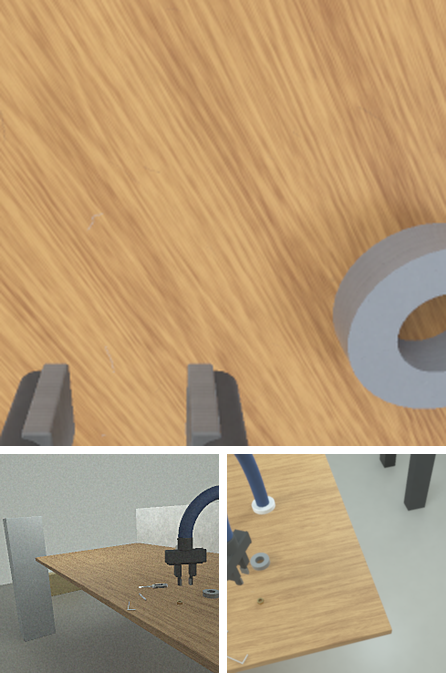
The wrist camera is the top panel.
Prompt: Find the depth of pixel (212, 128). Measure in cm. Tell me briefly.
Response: 17.6 centimeters.

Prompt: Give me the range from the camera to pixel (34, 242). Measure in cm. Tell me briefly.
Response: It's about 18.5 centimeters away.

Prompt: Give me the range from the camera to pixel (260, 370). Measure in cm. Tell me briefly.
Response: Looks like 21.5 centimeters.

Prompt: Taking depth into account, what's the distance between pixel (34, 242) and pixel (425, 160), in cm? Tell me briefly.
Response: About 13.2 centimeters.

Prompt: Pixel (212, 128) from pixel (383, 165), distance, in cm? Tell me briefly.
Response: About 5.7 centimeters.

